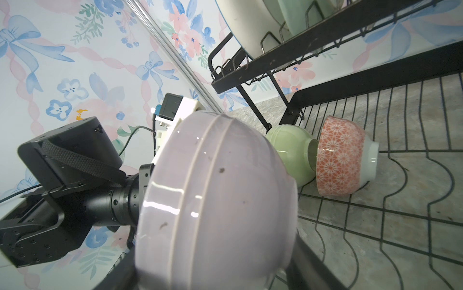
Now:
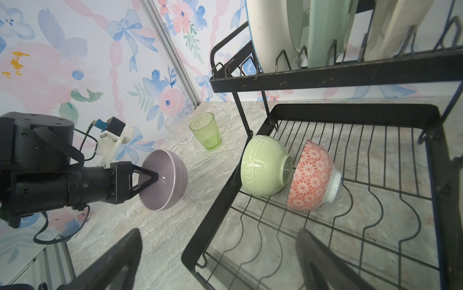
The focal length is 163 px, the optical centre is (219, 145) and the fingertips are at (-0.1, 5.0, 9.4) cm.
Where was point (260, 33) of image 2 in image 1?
[237, 24]
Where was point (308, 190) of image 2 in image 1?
[337, 169]
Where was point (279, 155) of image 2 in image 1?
[301, 140]
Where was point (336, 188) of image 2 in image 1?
[374, 162]
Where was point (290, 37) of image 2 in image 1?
[272, 17]
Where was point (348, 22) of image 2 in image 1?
out of view
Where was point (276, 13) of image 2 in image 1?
[249, 1]
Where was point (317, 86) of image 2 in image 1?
[306, 52]
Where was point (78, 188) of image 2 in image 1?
[121, 202]
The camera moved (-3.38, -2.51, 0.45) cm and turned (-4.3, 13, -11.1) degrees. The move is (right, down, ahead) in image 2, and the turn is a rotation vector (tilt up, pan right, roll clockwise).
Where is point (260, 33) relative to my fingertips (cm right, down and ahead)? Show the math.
Match in image 1: (237, 24)
Lens distortion: small
Corrected for the turn = (237, 24) rotated by (4.3, -13, 11.1) degrees = (225, 9)
Parallax in x = 225 - 260 = -35 px
Pixels from centre = 225 - 219 = 6 px
Depth = (focal length · move right - pixels from centre · move ahead) / parallax = (163 · (-3.38) - 6 · 0.45) / (-35) = (-550.94 - 2.7) / (-35) = -553.64 / (-35) = 15.8 cm
Right of the camera ≈ 4.0 cm
Down from the camera ≈ -10.2 cm
From the fingertips = (right, down, depth) - fingertips = (4.0, -10.2, 15.8) - (-0.1, 5.0, 9.4) = (4.1, -15.2, 6.4) cm
Would the fingertips close on that exact spot? no
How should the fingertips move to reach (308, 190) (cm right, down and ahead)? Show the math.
Match in image 1: (337, 169)
Lens distortion: small
Corrected for the turn = (337, 169) rotated by (4.3, -13, 11.1) degrees = (282, 171)
Parallax in x = 282 - 308 = -26 px
Pixels from centre = 282 - 219 = 63 px
Depth = (focal length · move right - pixels from centre · move ahead) / parallax = (163 · (-3.38) - 63 · 0.45) / (-26) = (-550.94 - 28.35) / (-26) = -579.29 / (-26) = 22.3 cm
Right of the camera ≈ 12.3 cm
Down from the camera ≈ 5.8 cm
From the fingertips = (right, down, depth) - fingertips = (12.3, 5.8, 22.3) - (-0.1, 5.0, 9.4) = (12.4, 0.8, 12.9) cm
Would the fingertips close on that exact spot? no
